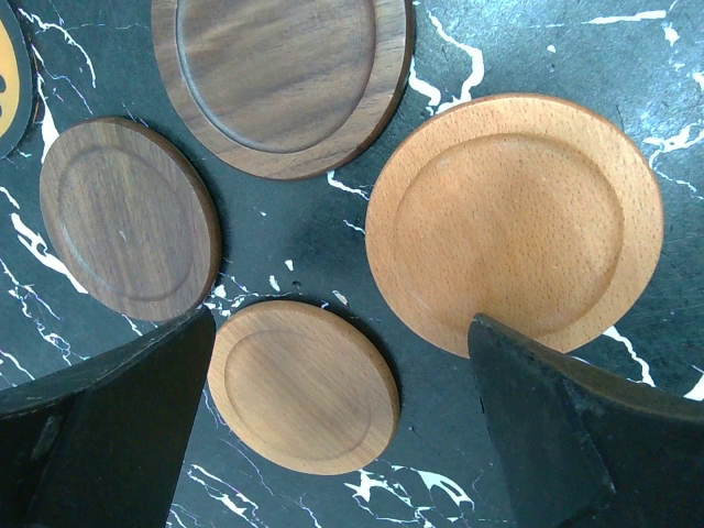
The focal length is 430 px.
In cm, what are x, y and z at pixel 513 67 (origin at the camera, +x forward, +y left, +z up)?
(12.4, -4.9, 5.8)

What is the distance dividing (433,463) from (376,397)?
4.5cm

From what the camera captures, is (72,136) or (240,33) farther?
(72,136)

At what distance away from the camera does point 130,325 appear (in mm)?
214

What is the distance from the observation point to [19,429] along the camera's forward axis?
2.43 inches

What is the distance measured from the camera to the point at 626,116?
0.12m

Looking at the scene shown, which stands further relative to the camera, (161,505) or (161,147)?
(161,147)

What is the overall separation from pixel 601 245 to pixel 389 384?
91 millimetres

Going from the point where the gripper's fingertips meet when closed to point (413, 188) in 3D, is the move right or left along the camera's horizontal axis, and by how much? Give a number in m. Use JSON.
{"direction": "right", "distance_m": 0.023}

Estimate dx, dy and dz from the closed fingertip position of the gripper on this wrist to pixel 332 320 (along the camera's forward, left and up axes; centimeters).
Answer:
(2.1, 0.3, -0.2)

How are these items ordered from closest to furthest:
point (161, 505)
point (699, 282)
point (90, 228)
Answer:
1. point (161, 505)
2. point (699, 282)
3. point (90, 228)

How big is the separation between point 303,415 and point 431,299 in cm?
8.6

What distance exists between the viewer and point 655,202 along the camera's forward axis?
0.371 ft

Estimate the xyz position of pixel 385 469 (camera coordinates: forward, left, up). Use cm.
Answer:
(19.9, -1.9, -9.4)

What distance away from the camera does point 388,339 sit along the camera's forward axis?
0.564 ft

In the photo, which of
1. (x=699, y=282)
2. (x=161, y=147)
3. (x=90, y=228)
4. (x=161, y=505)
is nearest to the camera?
(x=161, y=505)

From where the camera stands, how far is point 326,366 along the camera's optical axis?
178 millimetres

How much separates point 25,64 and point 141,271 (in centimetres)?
9.4

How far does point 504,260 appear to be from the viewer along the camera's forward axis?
0.14m

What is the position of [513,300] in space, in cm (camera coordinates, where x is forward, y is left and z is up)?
(13.9, -5.5, -1.1)

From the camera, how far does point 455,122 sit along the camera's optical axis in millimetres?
122

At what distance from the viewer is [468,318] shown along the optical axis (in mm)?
146

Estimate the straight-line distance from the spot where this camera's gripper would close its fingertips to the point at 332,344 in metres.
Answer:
0.03

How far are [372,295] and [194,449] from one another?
0.15 m

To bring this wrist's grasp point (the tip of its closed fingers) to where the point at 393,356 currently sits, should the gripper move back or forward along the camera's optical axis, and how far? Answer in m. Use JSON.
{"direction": "forward", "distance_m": 0.025}

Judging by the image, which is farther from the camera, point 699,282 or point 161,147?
point 161,147
